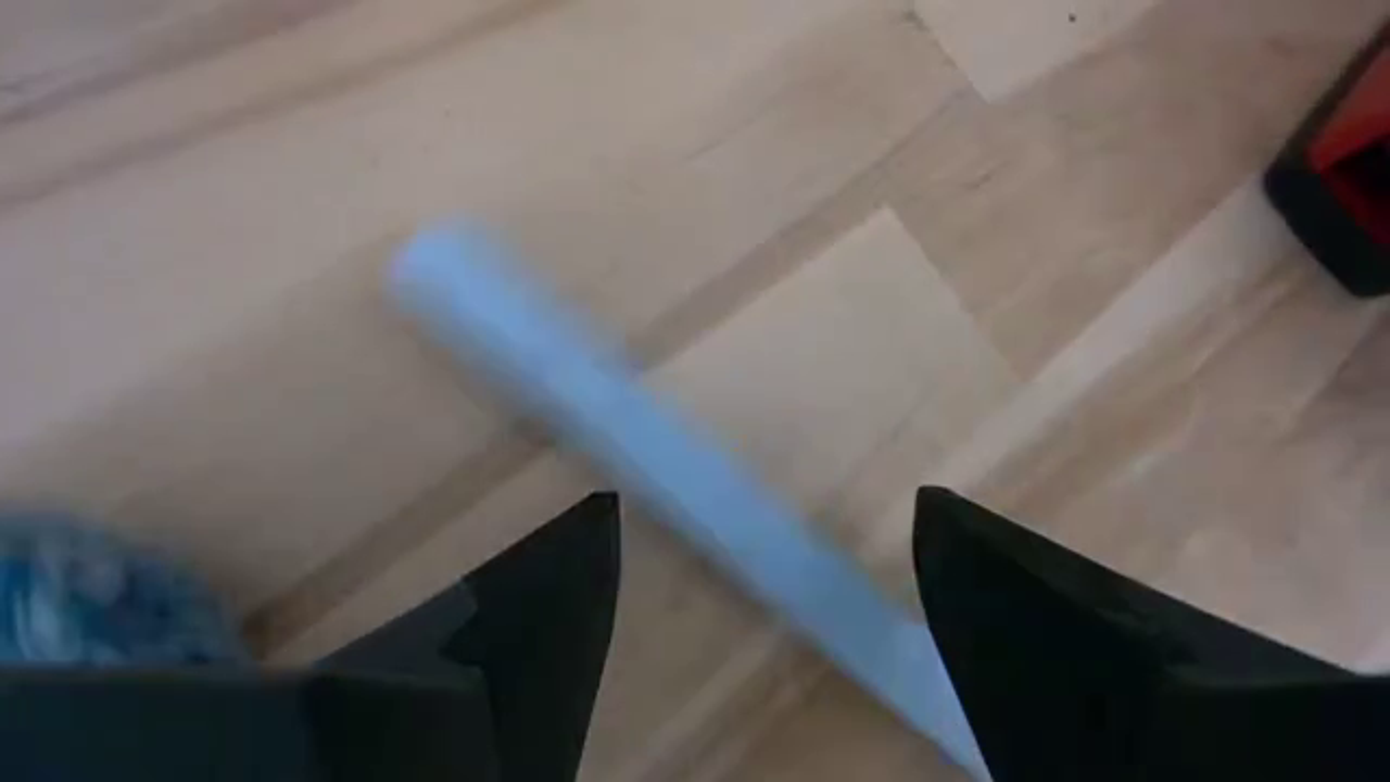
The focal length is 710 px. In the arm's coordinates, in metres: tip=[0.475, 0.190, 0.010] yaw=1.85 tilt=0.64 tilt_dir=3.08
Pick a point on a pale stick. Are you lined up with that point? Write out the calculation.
Pale stick: at (654, 465)
Going straight down, the gripper lands at: (751, 519)
Offset right in the image ≈ -0.016 m
Offset up in the image ≈ 0.008 m
Image right, in the arm's axes = (cos(yaw), sin(yaw)) = (cos(1.85), sin(1.85)) = (-0.276, 0.961)
Image up, in the arm's axes = (-sin(yaw), cos(yaw)) = (-0.961, -0.276)
Move = offset right · image right + offset up · image up = -0.016 · (-0.276, 0.961) + 0.008 · (-0.961, -0.276) = (-0.003, -0.018) m
Target = tip + move = (0.475, 0.190) + (-0.003, -0.018) = (0.472, 0.172) m
Length of the move = √((-0.003)² + (-0.018)²) = 0.018 m
Lined up (within 0.02 m)? 0.018 < 0.02, so yes
